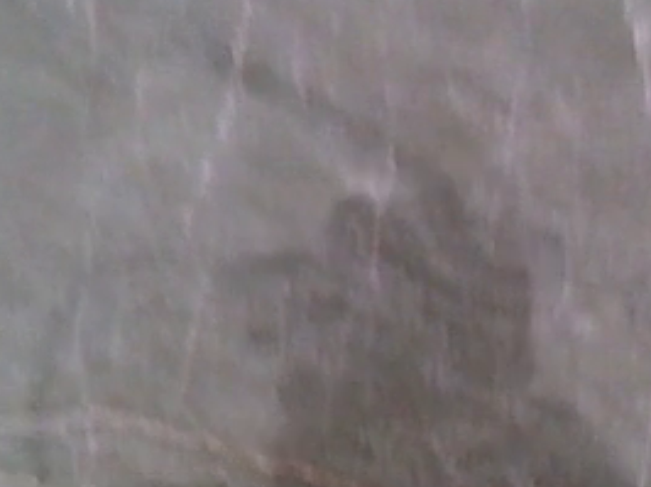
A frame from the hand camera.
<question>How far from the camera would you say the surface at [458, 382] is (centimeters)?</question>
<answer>9.7 cm or so.</answer>
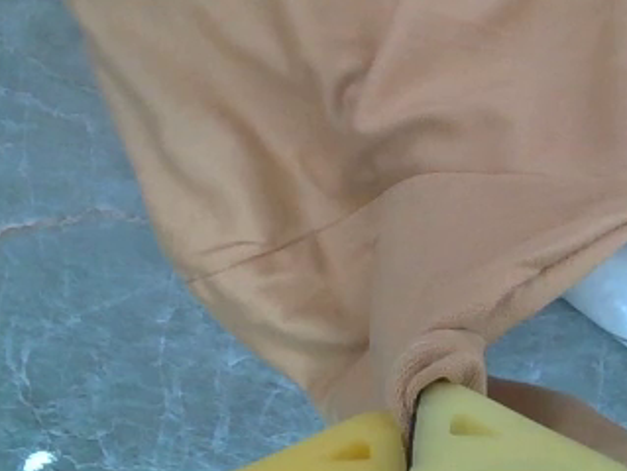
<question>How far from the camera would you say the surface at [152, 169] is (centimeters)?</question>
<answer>22.9 cm or so.</answer>
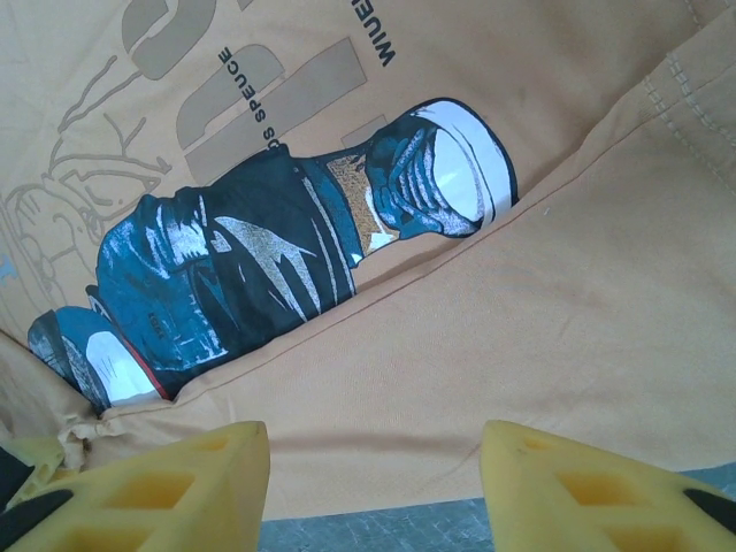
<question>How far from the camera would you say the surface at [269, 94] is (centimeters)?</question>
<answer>17.9 cm or so.</answer>
